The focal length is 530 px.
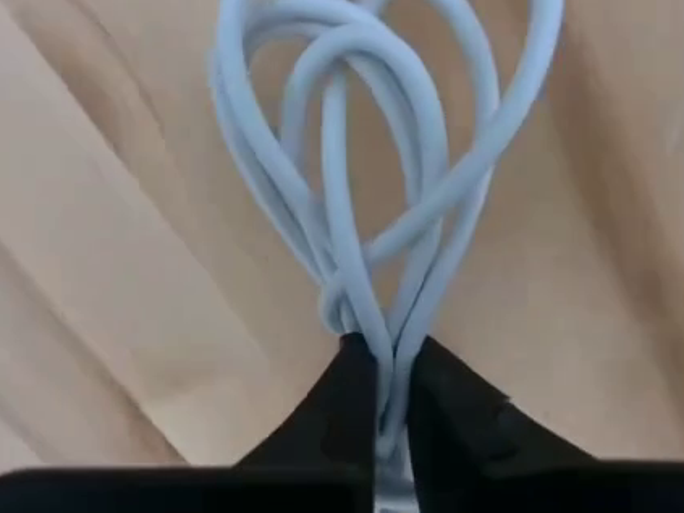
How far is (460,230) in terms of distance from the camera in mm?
101

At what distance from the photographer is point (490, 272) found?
0.117m

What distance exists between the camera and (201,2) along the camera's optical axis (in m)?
0.101

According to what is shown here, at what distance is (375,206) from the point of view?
0.120 meters

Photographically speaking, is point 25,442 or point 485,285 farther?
point 25,442

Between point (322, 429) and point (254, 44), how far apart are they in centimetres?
7.0

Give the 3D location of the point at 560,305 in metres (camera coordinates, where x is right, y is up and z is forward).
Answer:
(0.049, -0.011, 0.119)

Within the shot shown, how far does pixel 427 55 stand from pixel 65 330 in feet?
0.370

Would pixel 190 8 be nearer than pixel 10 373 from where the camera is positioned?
Yes

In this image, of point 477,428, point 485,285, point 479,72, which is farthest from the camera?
point 485,285

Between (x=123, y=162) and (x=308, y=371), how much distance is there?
6.6 centimetres

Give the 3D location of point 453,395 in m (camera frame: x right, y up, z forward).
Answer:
(0.016, -0.020, 0.076)

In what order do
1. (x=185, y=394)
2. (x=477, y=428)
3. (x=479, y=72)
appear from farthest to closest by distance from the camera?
(x=185, y=394), (x=479, y=72), (x=477, y=428)

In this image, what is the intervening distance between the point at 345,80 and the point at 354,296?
1.58 inches

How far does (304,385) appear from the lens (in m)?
0.135

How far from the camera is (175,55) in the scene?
105 mm

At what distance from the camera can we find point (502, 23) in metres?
0.100

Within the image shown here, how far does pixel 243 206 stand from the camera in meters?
0.117

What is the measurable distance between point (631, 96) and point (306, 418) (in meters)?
0.084

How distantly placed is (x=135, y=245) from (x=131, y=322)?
0.022 m

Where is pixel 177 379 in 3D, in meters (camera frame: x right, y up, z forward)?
(-0.044, -0.033, 0.140)

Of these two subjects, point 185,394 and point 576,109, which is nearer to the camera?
point 576,109

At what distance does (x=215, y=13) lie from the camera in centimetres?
10.2
